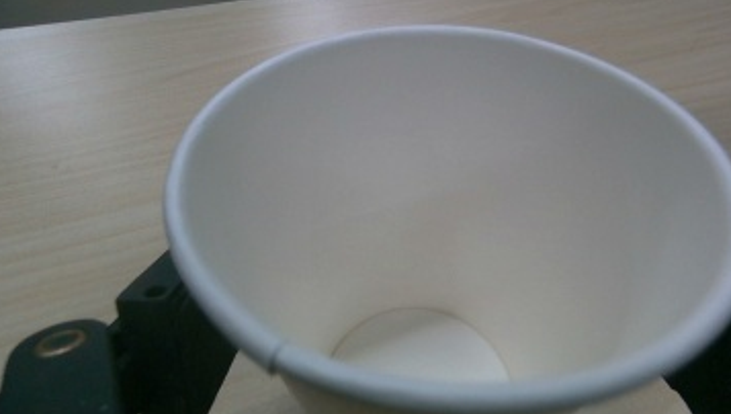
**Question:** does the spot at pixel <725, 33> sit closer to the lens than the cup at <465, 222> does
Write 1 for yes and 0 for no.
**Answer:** 0

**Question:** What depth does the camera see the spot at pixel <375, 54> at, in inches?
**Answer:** 3.4in

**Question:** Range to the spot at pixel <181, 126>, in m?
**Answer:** 0.226m

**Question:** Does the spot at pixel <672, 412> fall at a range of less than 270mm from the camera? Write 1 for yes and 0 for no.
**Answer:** 1

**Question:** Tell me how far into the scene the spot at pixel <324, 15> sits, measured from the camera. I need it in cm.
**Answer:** 32.8cm

